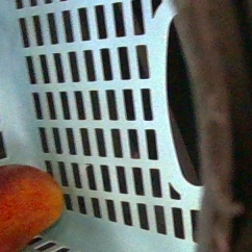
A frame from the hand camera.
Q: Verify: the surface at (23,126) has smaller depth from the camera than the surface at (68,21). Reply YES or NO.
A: NO
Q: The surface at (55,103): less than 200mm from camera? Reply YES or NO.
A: NO
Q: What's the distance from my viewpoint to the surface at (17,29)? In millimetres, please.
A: 330mm
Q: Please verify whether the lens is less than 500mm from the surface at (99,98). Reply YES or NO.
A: YES
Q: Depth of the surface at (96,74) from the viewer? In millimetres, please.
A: 297mm
